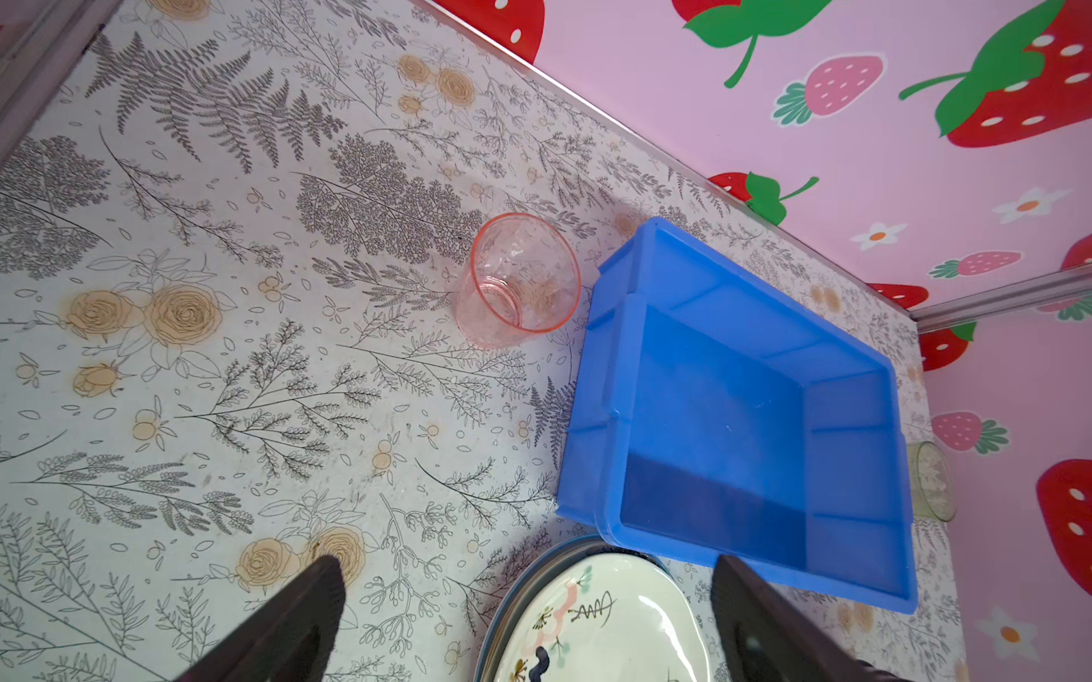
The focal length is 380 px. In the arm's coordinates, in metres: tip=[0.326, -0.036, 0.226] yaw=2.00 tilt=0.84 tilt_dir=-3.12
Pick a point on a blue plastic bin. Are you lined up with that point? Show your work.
Blue plastic bin: pixel (737, 446)
Where the gripper would land if it went straight down: (408, 514)
Gap right in the image ≈ 0.353 m
Gap up in the image ≈ 0.054 m
Image right, in the arm's axes = (cos(yaw), sin(yaw)) = (cos(2.00), sin(2.00)) = (-0.416, 0.909)
Image up, in the arm's axes = (-sin(yaw), cos(yaw)) = (-0.909, -0.416)
Move = gap right × image right + gap up × image up = 0.353 × (-0.416, 0.909) + 0.054 × (-0.909, -0.416) = (-0.196, 0.298) m
Target = tip + move = (0.326, -0.036) + (-0.196, 0.298) = (0.130, 0.262) m
Length of the move = √((-0.196)² + 0.298²) = 0.357 m
Lined up (within 0.02 m)? 0.357 ≥ 0.02, so no
